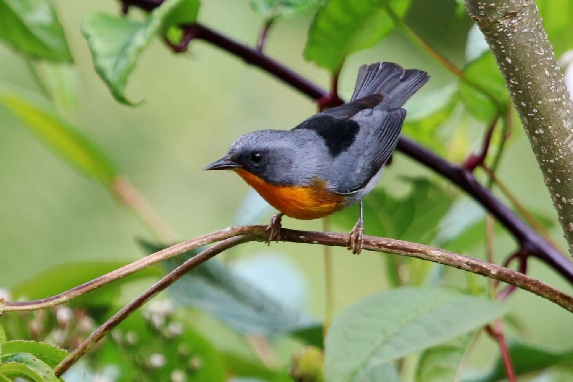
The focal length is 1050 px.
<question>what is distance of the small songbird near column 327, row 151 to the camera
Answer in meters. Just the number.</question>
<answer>0.570</answer>
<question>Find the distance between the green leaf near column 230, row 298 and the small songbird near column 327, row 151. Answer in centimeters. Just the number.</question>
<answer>9.5</answer>
